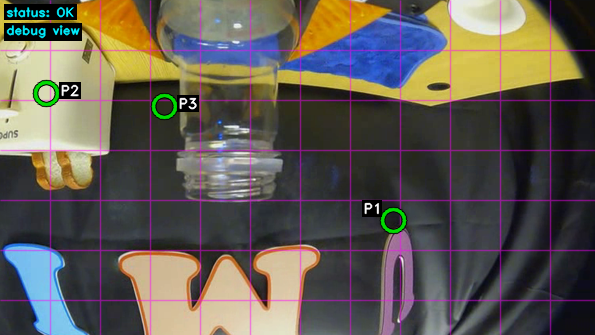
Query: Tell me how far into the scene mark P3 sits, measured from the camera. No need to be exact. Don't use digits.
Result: Forty centimetres.
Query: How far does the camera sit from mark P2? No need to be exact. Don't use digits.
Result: Fourteen centimetres.
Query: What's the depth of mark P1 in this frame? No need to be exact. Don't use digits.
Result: Fifty-seven centimetres.
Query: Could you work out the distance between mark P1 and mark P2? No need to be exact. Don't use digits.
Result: Sixty-eight centimetres.
